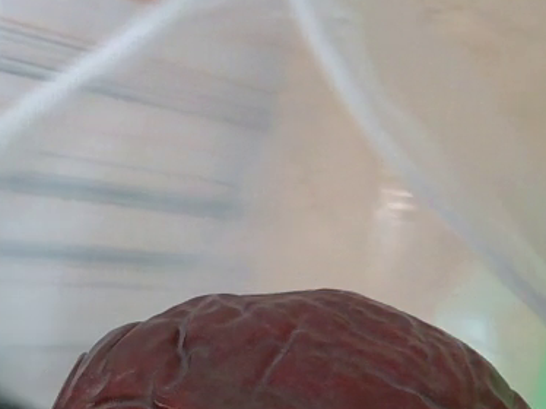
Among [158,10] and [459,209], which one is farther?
[158,10]

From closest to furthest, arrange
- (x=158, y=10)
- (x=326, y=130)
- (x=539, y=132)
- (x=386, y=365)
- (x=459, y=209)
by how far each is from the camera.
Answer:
(x=386, y=365), (x=539, y=132), (x=459, y=209), (x=326, y=130), (x=158, y=10)

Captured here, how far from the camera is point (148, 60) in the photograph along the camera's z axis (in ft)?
2.134

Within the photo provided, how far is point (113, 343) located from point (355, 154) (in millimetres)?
464

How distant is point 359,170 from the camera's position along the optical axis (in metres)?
0.531

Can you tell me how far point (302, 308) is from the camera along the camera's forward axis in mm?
93

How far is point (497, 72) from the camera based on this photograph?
423 mm

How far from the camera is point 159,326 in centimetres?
9.3

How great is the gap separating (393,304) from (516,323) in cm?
11.4

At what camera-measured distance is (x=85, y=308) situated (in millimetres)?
651

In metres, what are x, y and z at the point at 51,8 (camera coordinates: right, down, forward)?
(-0.221, -0.195, 0.592)

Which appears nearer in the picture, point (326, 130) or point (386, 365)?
point (386, 365)

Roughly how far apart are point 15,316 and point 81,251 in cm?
9.7

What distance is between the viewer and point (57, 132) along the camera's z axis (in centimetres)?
61.0

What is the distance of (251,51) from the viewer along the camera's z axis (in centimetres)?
71.8

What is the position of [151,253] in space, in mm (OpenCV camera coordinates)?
(-145, 59, 683)

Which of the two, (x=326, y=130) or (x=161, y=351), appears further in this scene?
(x=326, y=130)

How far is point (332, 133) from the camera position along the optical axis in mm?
572

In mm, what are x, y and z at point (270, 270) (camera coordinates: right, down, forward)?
(-2, 74, 631)

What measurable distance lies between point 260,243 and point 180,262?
115 millimetres

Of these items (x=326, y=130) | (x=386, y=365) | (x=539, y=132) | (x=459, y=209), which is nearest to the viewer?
(x=386, y=365)

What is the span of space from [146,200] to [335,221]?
0.786 feet

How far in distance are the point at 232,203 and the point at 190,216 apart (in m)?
0.060
